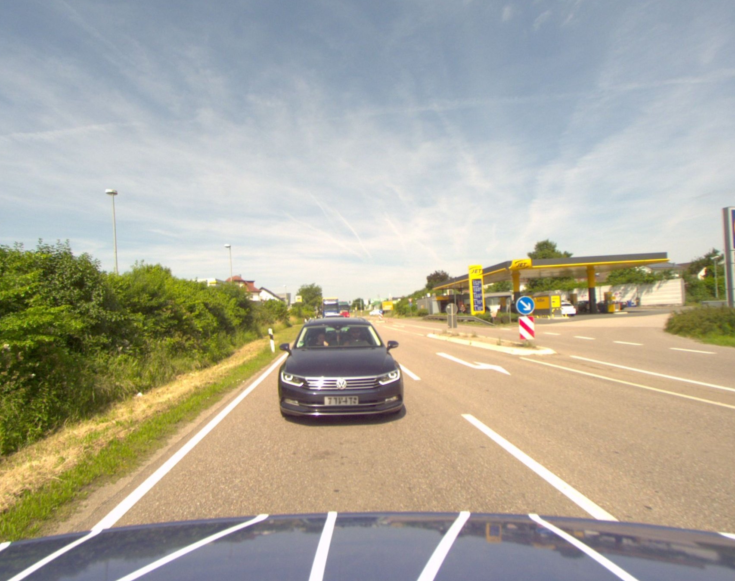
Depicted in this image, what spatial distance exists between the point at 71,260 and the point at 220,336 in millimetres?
7590

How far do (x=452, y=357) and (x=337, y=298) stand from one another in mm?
51541

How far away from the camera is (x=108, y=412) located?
7.92m

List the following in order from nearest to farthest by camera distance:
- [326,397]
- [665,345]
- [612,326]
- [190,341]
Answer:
1. [326,397]
2. [190,341]
3. [665,345]
4. [612,326]

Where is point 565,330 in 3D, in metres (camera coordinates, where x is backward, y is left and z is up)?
(-25.21, -11.95, -2.53)

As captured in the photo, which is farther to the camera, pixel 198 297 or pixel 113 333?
pixel 198 297

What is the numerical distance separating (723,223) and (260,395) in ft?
80.4

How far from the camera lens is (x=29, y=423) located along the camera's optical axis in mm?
5999

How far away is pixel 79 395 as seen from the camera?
717cm

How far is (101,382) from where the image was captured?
29.2 ft

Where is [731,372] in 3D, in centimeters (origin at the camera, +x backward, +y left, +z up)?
(-989, -840, -195)

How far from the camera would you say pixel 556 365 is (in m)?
11.2

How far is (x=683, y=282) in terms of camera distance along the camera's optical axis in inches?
2066

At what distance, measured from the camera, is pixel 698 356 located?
12597 millimetres

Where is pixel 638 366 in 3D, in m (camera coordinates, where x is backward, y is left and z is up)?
(-10.78, -6.94, -2.02)

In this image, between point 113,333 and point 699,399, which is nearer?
point 699,399

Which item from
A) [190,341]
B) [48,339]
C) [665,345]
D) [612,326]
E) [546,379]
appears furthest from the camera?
[612,326]

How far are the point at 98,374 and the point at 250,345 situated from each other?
13094 mm

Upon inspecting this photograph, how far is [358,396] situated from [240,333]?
57.5ft

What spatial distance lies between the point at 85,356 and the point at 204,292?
32.6 ft

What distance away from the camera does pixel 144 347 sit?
11.4 m

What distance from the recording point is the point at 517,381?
8960 millimetres

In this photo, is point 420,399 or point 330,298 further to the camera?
point 330,298
